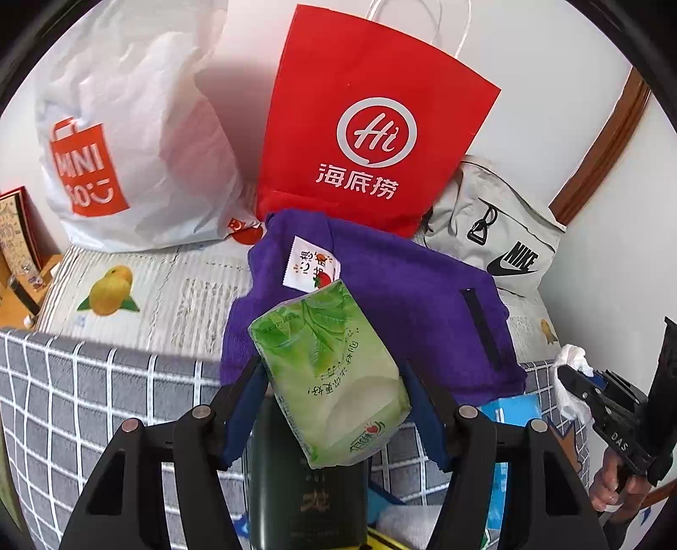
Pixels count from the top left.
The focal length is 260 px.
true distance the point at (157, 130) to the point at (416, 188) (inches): 11
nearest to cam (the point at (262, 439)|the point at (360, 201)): point at (262, 439)
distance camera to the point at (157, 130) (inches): 5
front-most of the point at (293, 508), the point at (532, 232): point at (293, 508)
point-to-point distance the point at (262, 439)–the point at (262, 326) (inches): 3
